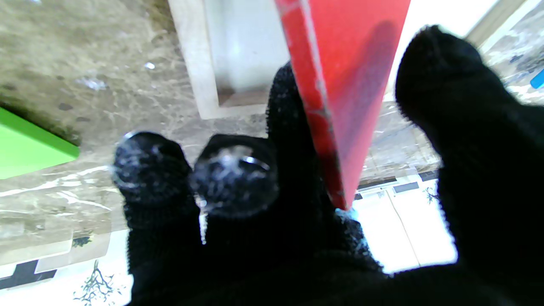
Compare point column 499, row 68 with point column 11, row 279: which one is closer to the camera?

point column 499, row 68

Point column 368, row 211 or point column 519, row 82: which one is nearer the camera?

point column 519, row 82

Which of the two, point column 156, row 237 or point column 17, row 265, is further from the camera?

point column 17, row 265

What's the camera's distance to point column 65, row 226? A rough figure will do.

28 centimeters

